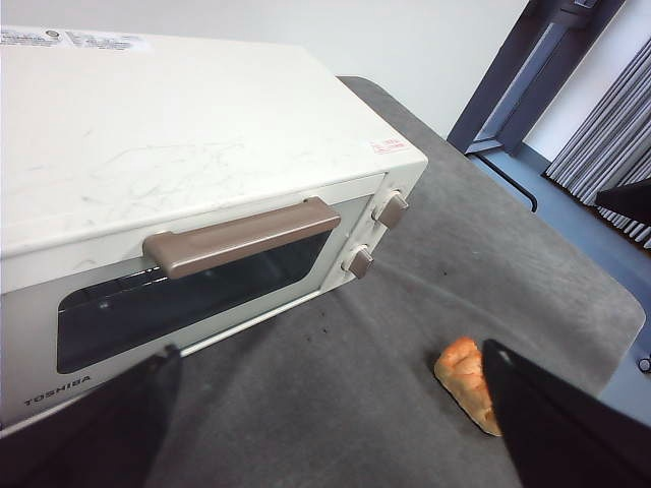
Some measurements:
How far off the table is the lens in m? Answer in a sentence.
The camera is at 0.379 meters.
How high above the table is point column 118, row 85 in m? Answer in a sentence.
It's 0.204 meters up.
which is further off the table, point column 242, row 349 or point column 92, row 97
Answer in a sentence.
It's point column 92, row 97.
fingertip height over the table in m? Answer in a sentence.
The drop is 0.284 meters.
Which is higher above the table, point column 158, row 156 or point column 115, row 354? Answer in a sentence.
Point column 158, row 156 is higher.
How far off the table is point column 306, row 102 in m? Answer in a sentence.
It's 0.206 meters up.
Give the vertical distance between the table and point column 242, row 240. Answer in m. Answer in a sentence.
It's 0.192 meters up.
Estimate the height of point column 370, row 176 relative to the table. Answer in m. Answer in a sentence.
It's 0.198 meters up.
